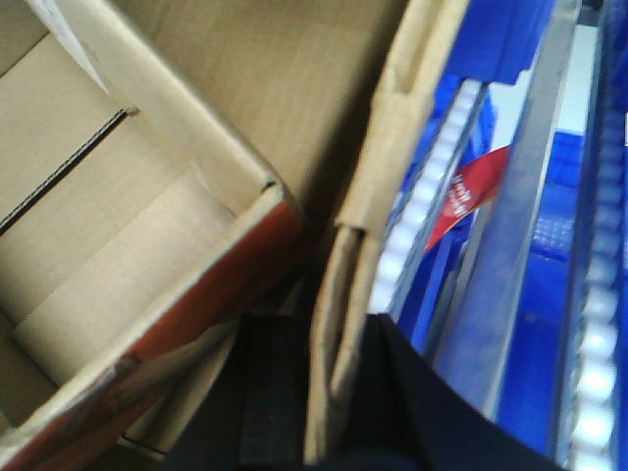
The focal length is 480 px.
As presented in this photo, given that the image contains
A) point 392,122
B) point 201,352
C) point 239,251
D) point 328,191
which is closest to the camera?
point 392,122

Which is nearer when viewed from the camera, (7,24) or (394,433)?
(394,433)

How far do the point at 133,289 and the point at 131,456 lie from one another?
84 mm

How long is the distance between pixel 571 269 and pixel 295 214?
382 millimetres

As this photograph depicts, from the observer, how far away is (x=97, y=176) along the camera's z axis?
294mm

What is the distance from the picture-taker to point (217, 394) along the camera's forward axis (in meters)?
0.09

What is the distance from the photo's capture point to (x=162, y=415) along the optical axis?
24.7 cm

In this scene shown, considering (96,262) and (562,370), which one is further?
(562,370)

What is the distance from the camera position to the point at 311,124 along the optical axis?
292 mm

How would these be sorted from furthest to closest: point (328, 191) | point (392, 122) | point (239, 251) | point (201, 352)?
point (328, 191) > point (201, 352) > point (239, 251) > point (392, 122)

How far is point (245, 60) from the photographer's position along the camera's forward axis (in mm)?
310

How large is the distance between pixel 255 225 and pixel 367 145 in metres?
0.04

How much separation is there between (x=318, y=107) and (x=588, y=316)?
10.78 inches

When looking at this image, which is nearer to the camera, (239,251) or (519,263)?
(239,251)

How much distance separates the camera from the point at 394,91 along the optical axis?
10.5cm

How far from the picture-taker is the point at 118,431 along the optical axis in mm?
211

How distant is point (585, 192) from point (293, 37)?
346 mm

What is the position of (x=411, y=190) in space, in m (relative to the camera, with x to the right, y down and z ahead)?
(0.096, -0.029, 0.478)

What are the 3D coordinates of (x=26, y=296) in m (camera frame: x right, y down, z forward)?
(-0.163, 0.043, 0.277)

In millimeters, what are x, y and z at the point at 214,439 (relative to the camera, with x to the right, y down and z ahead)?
(-15, 32, 72)

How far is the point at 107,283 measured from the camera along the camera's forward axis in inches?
10.75

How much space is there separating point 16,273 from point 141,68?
18.8 cm

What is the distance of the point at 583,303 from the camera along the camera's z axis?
0.40 metres
